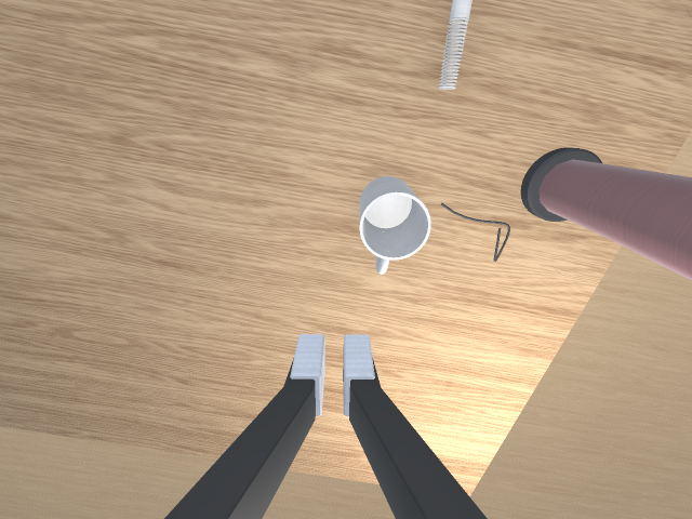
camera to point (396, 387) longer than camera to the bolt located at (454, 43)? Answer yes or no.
yes
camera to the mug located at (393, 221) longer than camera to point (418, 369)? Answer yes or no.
no
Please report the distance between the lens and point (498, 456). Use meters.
about 2.023 meters
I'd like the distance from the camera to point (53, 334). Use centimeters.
about 51.9 centimeters
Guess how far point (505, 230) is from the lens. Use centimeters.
about 40.9 centimeters
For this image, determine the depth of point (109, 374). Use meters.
about 0.553 meters
